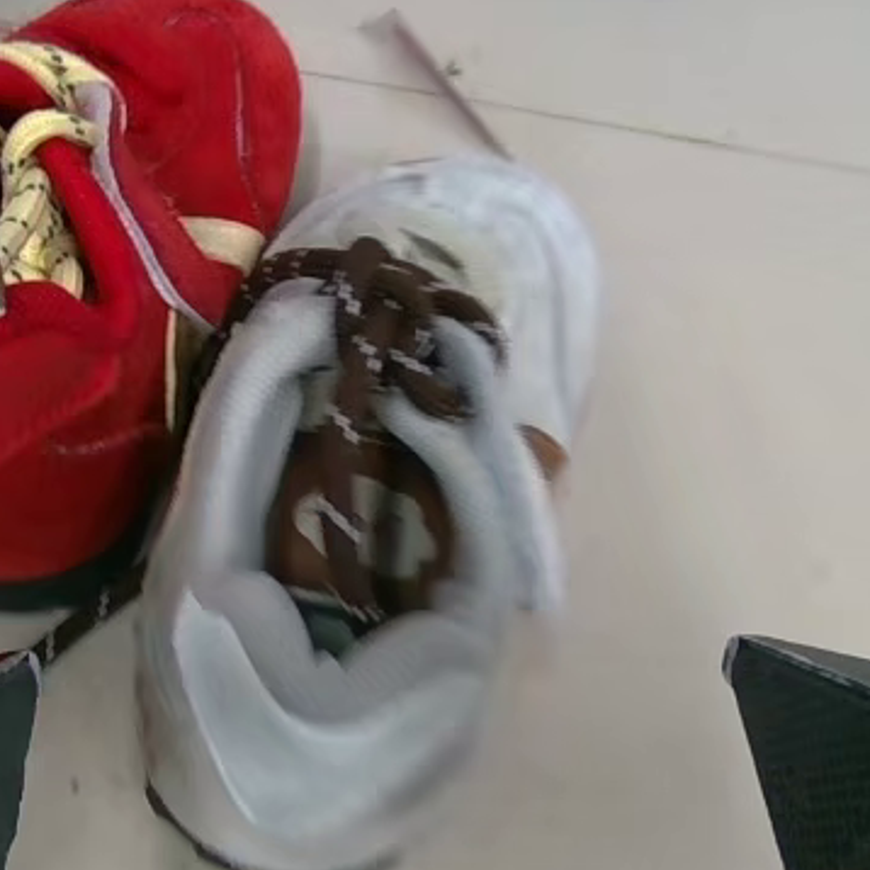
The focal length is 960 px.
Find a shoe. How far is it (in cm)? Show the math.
Pixel: (360, 533)
Edges: (183, 467), (561, 569)
Apparent size = sqrt((561 - 183)^2 + (569 - 467)^2) = 392 px
Real size: about 5.8 cm
Distance from the camera = focal length * real size / apparent size = 960 * 5.8 / 392 = 14.2 cm
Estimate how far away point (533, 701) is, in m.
0.158
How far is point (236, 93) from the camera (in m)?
0.202
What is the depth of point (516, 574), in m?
0.139
